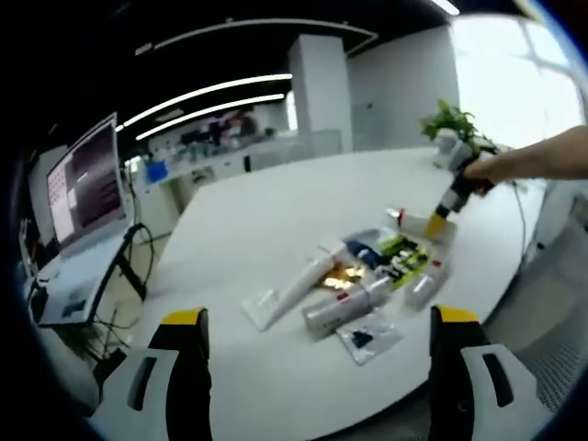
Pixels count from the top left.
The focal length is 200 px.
How far is pixel (374,72) located from pixel (222,131) in feet? Leave out the unit. Answer: 12.7
Depth ordering question: pixel (352,372) in front of pixel (163,239) relative to the camera? (yes/no) Answer: yes
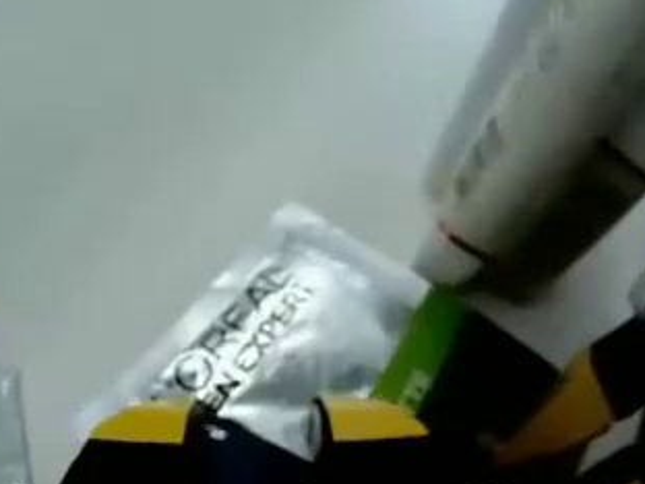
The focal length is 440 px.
How far is pixel (499,176) located from pixel (404,38) in feet? Leave out the unit. Answer: 0.7
Depth ordering question: pixel (149,73) in front of pixel (488,189) relative to the camera? (yes/no) Answer: no
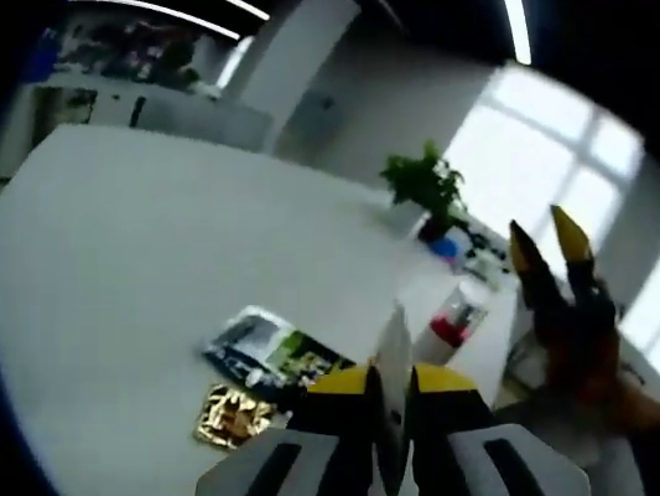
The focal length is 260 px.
How far is pixel (504,334) located from pixel (264,358) in feet? Leave out the unit. Answer: 2.1
Depth ordering question: pixel (296,123) in front of pixel (596,182) relative to the camera? (yes/no) Answer: no
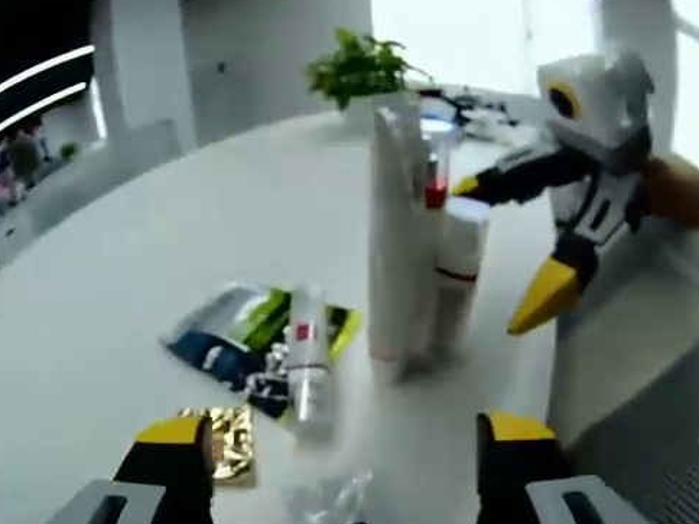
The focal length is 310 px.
How far is pixel (218,78) located from pixel (309,394) in feet? Leave out the unit. Answer: 10.6
Depth ordering question: pixel (218,78) in front of pixel (308,129) relative to the camera? (yes/no) Answer: no
